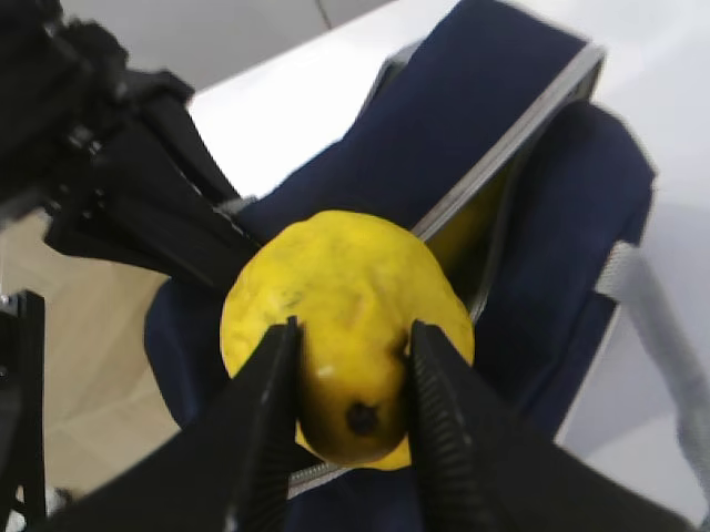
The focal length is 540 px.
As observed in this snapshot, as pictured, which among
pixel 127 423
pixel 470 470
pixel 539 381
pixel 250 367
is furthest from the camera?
pixel 127 423

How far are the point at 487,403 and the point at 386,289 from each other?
1.66 inches

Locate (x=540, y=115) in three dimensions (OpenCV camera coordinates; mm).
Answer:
(63, -45, 189)

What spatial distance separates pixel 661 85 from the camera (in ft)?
1.375

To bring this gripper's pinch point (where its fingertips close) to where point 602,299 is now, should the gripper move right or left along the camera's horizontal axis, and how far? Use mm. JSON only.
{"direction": "right", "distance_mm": 85}

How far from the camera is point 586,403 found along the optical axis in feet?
1.089

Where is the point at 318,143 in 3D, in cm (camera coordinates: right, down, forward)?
(-3.4, -9.1, 48.5)

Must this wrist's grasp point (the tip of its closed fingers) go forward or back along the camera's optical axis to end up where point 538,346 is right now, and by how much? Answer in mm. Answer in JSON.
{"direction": "forward", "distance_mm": 64}

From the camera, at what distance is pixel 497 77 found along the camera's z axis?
200 mm

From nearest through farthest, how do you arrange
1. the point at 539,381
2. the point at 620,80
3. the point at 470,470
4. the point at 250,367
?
the point at 470,470, the point at 250,367, the point at 539,381, the point at 620,80

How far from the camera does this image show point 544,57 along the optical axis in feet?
0.651

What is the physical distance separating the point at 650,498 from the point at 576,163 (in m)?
0.210

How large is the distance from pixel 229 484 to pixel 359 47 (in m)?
0.510

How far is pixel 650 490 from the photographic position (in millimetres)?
301

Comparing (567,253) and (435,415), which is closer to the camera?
(435,415)

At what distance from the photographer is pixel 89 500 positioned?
62mm

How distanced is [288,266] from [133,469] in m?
0.065

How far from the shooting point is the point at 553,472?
0.067m

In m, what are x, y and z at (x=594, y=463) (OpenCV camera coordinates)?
(0.136, 0.126, 0.316)

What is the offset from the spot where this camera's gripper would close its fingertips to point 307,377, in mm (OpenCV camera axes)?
(-8, 0, -18)

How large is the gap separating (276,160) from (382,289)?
1.279ft

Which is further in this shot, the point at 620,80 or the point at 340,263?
the point at 620,80

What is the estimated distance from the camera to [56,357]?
1.377 metres

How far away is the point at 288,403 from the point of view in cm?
9.8

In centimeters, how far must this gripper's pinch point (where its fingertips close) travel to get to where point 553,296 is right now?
9.7

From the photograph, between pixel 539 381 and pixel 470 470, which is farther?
pixel 539 381

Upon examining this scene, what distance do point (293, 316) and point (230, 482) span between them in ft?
0.180
